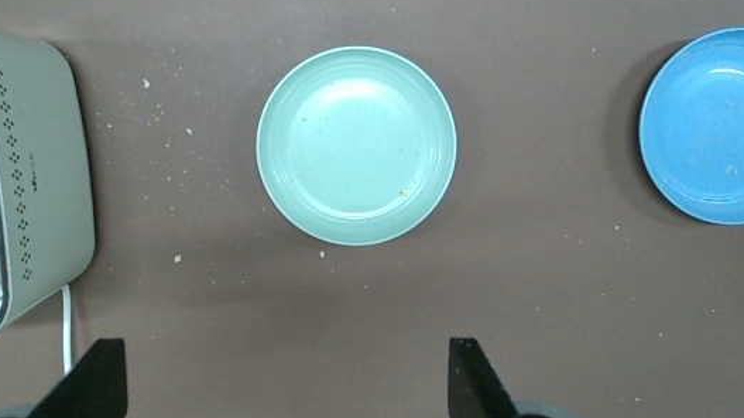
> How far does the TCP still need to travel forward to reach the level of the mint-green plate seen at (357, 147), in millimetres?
Approximately 399 millimetres.
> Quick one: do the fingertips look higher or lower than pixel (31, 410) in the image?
In the image, the fingertips appear higher than pixel (31, 410).
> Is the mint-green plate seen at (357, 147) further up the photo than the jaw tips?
Yes.
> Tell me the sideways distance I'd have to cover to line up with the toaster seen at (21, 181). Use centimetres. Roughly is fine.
Looks like 23 centimetres left.
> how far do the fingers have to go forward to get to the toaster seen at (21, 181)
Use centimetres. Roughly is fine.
Estimated 26 centimetres.
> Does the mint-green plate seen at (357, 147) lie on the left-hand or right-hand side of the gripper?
Right, as far as I can tell.
